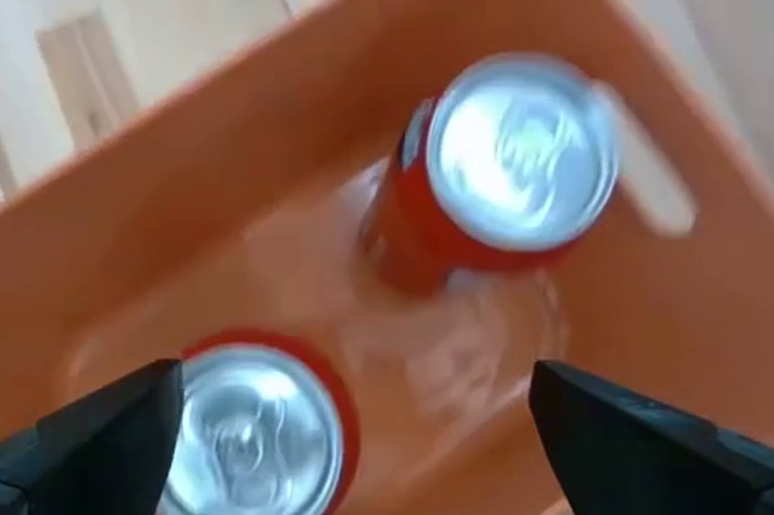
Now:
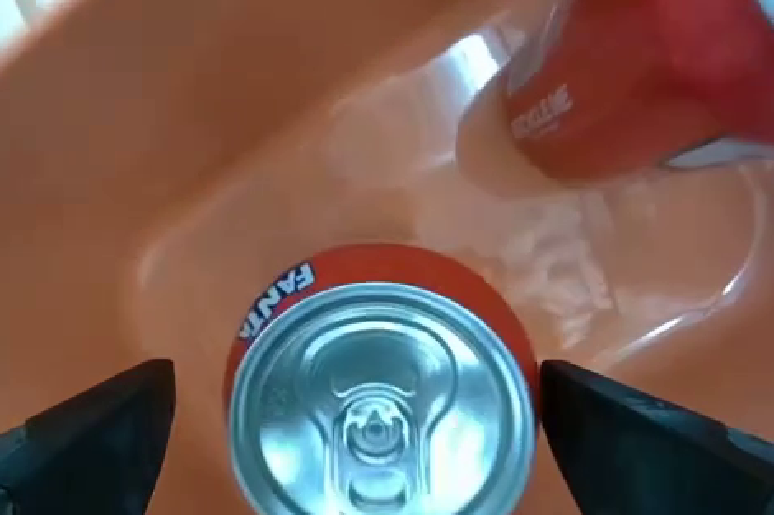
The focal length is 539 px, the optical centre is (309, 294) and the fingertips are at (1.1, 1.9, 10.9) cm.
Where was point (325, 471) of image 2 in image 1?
[212, 484]
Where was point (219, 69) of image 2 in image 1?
[151, 208]
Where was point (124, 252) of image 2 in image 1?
[62, 344]
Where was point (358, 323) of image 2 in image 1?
[234, 378]
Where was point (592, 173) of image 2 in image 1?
[421, 289]
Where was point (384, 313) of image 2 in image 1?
[252, 370]
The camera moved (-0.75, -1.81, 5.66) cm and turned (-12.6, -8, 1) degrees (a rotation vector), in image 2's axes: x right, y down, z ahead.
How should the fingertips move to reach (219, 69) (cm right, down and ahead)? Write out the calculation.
Match in image 1: (151, 208)
Lens distortion: small, but there's too little parallax to triangulate reliably
Depth ≈ 15.2 cm
Right of the camera = (x - centre x) × depth / focal length = (219 - 309) × 15.2 / 539 = -2.5 cm
Down from the camera = (y - centre y) × depth / focal length = (69 - 294) × 15.2 / 539 = -6.3 cm
Offset = (right, down, depth) - fingertips = (-2.5, -6.3, 15.2) - (1.1, 1.9, 10.9) = (-3.6, -8.2, 4.3) cm
Would the fingertips close on that exact spot? no
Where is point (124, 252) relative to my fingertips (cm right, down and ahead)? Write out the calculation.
Match in image 1: (62, 344)
Lens distortion: small
Without the rotation = (62, 344) rotated by (12.6, 8, -1) degrees = (148, 229)
Parallax in x = 148 - 124 = 24 px
Pixels from centre = 148 - 309 = -161 px
Depth = (focal length × move right - pixels from centre × move ahead) / parallax = (539 × (-0.75) - (-161) × 5.66) / 24 = (-404.25 - (-911.26)) / 24 = 507.01 / 24 = 21.1 cm
Right of the camera = (x - centre x) × depth / focal length = (124 - 309) × 21.1 / 539 = -7.2 cm
Down from the camera = (y - centre y) × depth / focal length = (252 - 294) × 21.1 / 539 = -1.6 cm
Offset = (right, down, depth) - fingertips = (-7.2, -1.6, 21.1) - (1.1, 1.9, 10.9) = (-8.3, -3.5, 10.2) cm
Would the fingertips close on that exact spot? no
